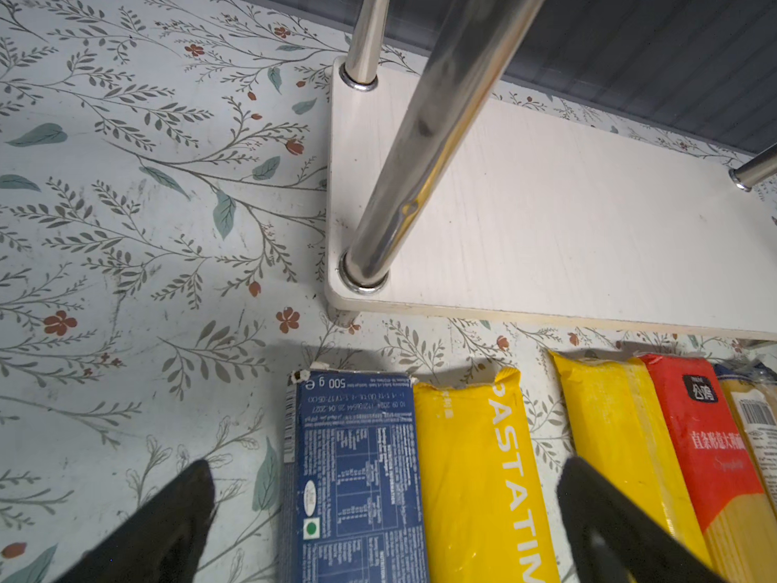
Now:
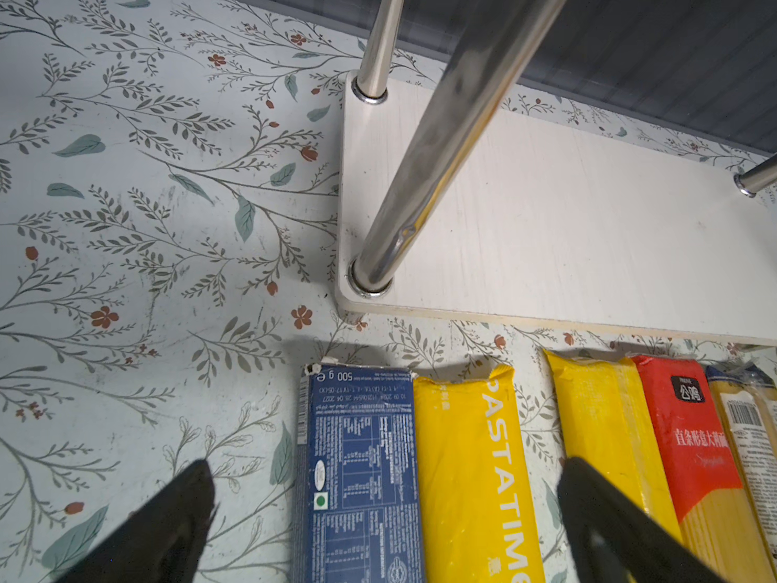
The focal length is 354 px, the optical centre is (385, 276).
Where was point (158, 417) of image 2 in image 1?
[121, 436]
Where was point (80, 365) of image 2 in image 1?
[28, 378]
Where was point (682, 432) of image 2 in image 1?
[699, 434]
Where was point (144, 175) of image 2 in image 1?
[111, 167]
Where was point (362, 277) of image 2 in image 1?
[354, 270]
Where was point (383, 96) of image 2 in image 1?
[373, 83]
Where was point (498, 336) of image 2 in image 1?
[500, 338]
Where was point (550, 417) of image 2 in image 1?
[559, 423]
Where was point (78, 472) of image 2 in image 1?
[21, 506]
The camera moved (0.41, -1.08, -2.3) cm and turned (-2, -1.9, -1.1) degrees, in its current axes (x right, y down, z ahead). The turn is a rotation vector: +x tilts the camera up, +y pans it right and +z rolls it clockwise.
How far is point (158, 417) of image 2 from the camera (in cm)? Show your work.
In image 1: (121, 436)
Lens distortion: small, but non-square pixels can throw off triangulation
Depth ≈ 22.2 cm
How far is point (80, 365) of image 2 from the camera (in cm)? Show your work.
In image 1: (28, 378)
Lens distortion: small
Without the rotation = (28, 378) rotated by (2, 1.9, 1.1) degrees = (52, 355)
Parallax in x = 52 - 80 = -28 px
Pixels from centre = 52 - 385 = -333 px
Depth = (focal length * move right - pixels from centre * move ahead) / parallax = (354 * 0.41 - (-333) * (-2.3)) / (-28) = (145.14 - 765.9) / (-28) = -620.76 / (-28) = 22.2 cm
